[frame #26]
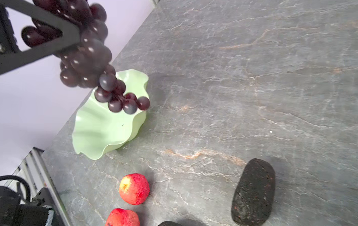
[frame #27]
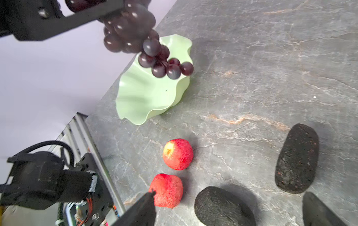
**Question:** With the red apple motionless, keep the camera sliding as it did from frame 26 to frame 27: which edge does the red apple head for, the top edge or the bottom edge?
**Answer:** the top edge

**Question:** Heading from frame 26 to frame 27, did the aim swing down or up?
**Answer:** down

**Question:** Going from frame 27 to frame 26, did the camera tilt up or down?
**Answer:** up

